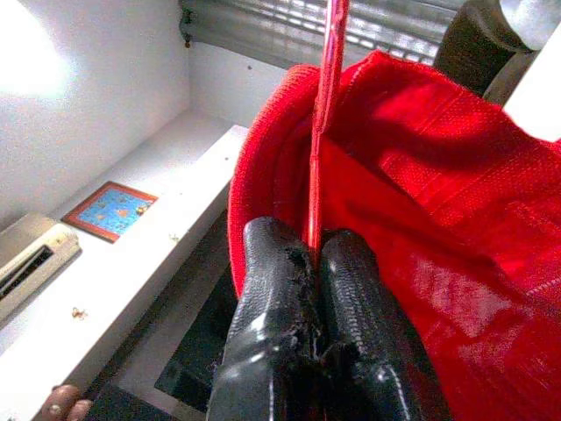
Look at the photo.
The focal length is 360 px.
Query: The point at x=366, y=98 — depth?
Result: About 0.124 metres from the camera.
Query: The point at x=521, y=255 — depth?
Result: About 0.139 metres from the camera.
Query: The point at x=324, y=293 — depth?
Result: About 0.069 metres from the camera.
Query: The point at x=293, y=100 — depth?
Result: About 0.111 metres from the camera.
